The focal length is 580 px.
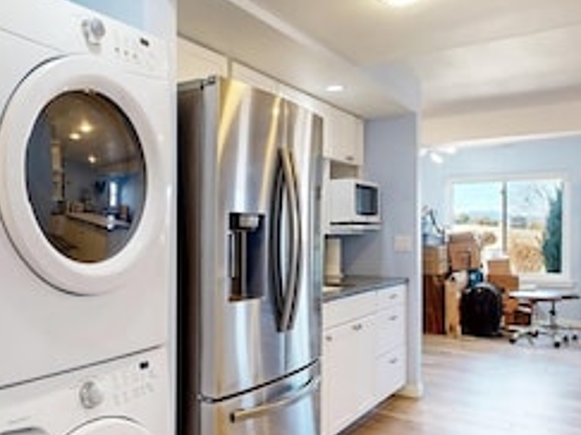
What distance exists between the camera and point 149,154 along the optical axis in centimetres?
146

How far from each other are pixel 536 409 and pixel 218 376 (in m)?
3.21

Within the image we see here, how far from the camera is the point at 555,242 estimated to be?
8382 mm

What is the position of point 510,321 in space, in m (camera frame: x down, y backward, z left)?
(1.25, -7.91, -2.41)

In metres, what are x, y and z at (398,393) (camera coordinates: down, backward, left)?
(1.28, -4.58, -0.69)

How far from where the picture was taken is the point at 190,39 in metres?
2.75

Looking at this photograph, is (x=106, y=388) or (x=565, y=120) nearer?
(x=106, y=388)

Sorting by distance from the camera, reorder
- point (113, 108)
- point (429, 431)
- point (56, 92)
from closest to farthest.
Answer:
point (56, 92) < point (113, 108) < point (429, 431)

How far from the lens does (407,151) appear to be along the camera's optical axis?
481cm

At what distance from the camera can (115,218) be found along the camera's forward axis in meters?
1.39

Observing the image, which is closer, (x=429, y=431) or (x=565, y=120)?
(x=429, y=431)

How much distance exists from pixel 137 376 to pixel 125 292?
0.75ft

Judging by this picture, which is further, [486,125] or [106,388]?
[486,125]

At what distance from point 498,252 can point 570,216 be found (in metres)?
0.88

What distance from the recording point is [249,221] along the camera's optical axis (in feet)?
6.81

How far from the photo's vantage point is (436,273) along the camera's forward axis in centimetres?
746

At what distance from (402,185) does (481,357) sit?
2262 mm

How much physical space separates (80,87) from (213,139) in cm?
70

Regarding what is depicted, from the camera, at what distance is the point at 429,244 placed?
754 cm

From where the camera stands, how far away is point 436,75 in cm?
458

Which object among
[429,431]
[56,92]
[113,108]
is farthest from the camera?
[429,431]

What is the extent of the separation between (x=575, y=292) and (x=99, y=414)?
7565 mm

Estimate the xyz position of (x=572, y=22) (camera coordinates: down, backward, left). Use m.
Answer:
(-0.95, -3.39, -1.29)
